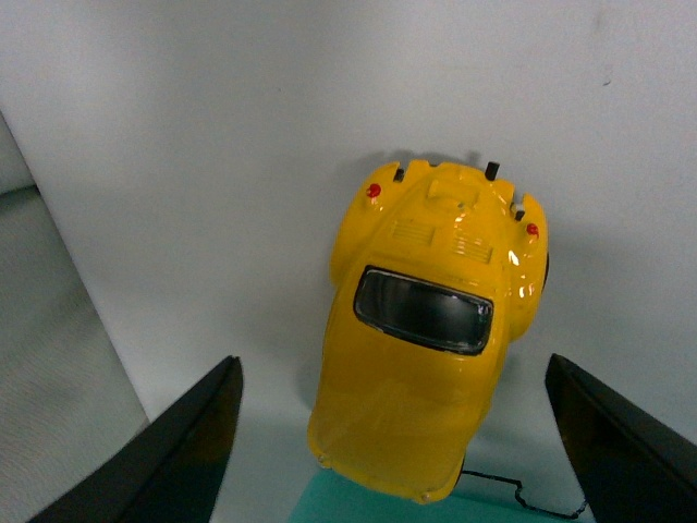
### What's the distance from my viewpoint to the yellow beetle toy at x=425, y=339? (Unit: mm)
84 millimeters.

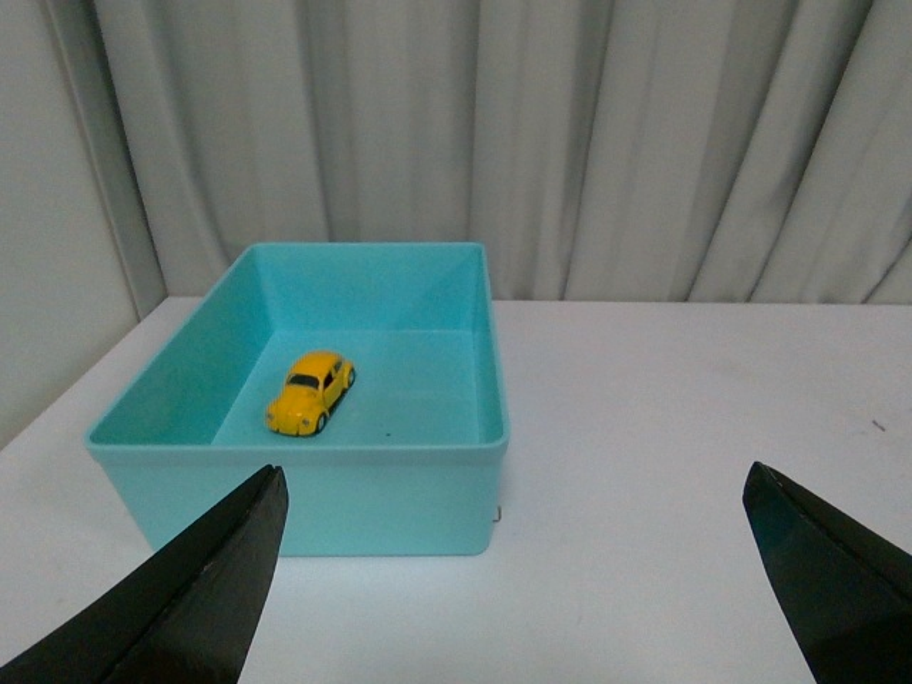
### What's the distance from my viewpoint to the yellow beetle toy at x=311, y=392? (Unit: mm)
462 millimeters.

